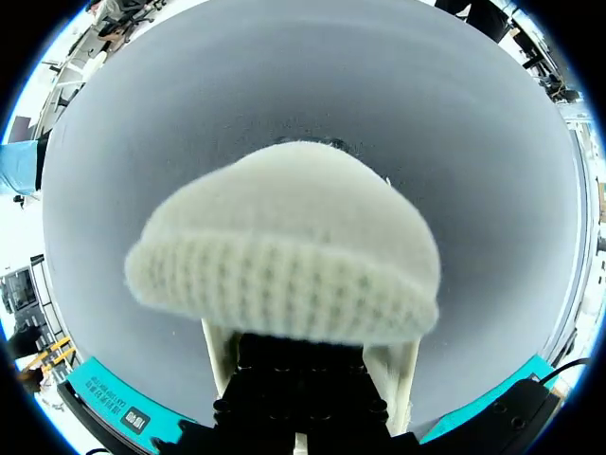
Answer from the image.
In camera coordinates, point 316,107 has a depth of 4.8in.
Point 152,104 lies at roughly 5.0in from the camera.
The direct distance between point 436,115 and point 316,107 works out to 4.0in.
The camera is separated from point 413,144 by 4.8in.
Looking at point 199,372 and point 282,140, the camera sits closer to point 282,140.
The camera is separated from point 218,144 by 5.1in.
The distance separating point 218,144 and point 199,372 is roughly 9.0in.
